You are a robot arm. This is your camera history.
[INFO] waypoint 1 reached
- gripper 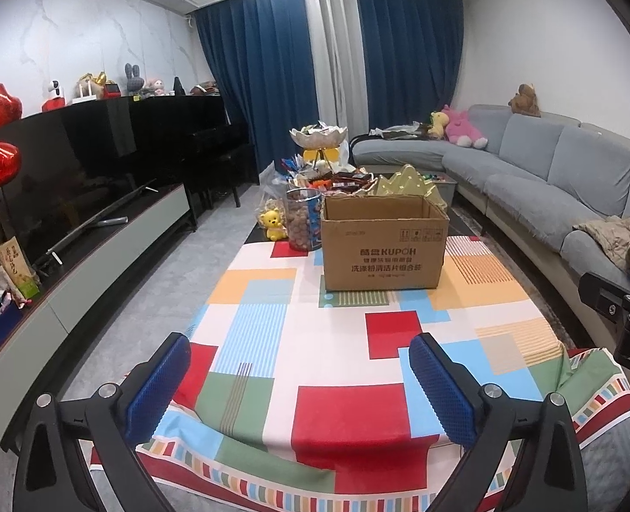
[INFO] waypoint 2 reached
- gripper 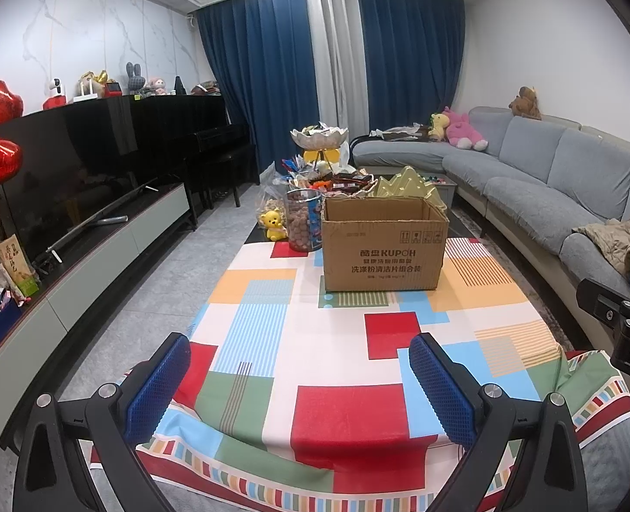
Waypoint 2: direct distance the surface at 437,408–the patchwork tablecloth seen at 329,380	0.307 m
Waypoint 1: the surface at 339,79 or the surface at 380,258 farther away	the surface at 339,79
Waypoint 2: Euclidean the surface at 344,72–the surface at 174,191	2.116 m
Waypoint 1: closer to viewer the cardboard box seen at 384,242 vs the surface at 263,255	the cardboard box seen at 384,242
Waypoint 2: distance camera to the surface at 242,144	2.441 m
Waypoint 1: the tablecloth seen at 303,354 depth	0.402 m
